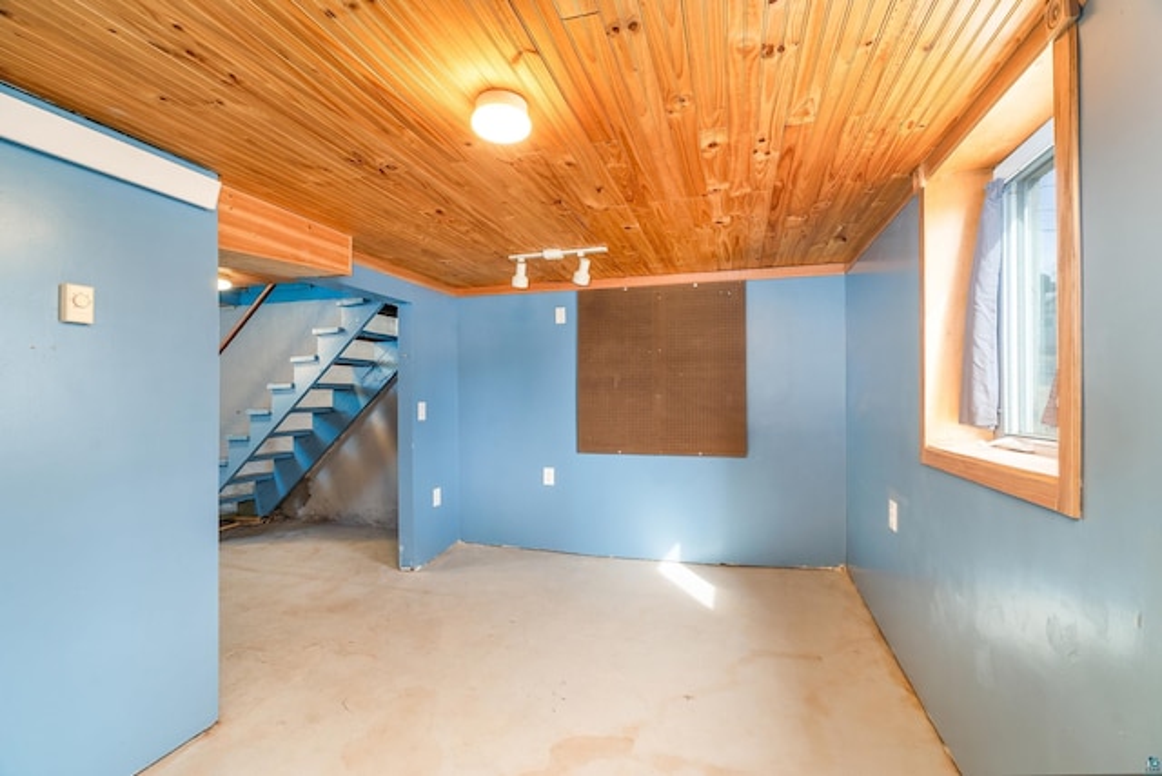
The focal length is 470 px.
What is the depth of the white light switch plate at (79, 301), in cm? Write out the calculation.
Endpoints: (77, 284), (77, 324)
Physical size ~ 12.1 cm
Size in pixels = 324 - 284 = 40 px
Depth = focal length * physical size / size in pixels = 470 * 12.1 / 40 = 142.2 cm
